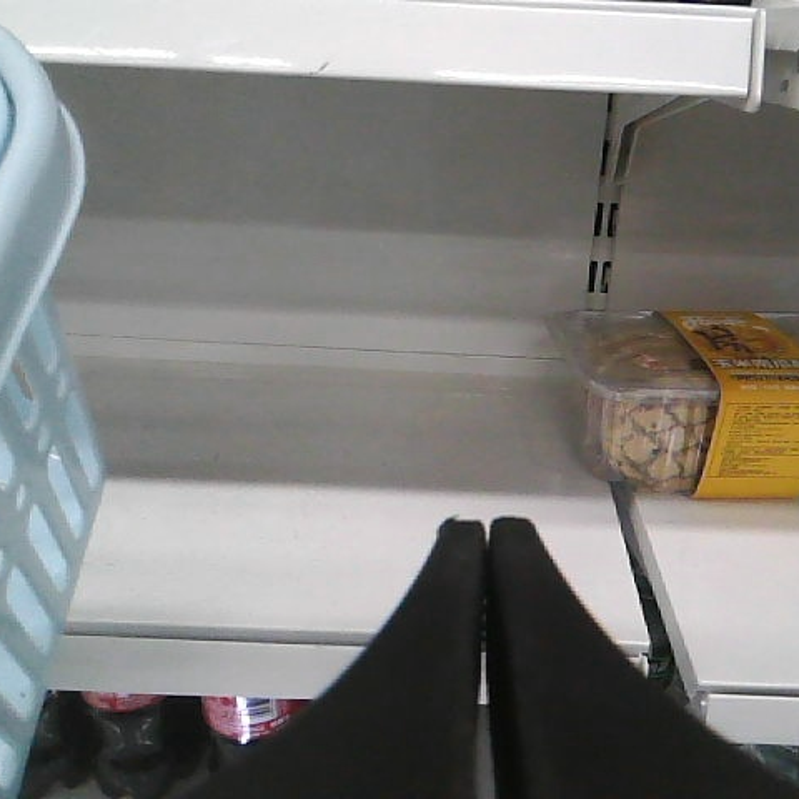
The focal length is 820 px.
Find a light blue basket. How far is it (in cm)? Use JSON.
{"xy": [29, 473], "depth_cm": 21.2}
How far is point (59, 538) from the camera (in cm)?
23.2
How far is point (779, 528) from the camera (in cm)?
51.7
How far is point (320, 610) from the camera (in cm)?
43.1
